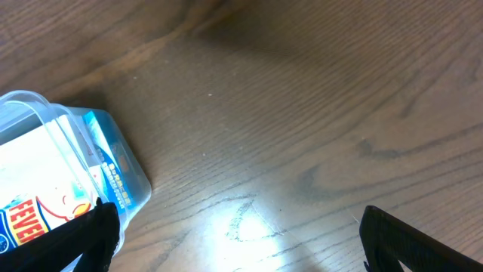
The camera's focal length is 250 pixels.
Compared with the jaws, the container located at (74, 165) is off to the left.
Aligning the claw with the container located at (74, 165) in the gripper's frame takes 141 millimeters left and 38 millimeters down.
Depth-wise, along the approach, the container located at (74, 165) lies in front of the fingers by 104 millimeters.
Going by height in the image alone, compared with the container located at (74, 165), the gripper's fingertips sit lower.
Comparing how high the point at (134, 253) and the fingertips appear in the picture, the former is lower.
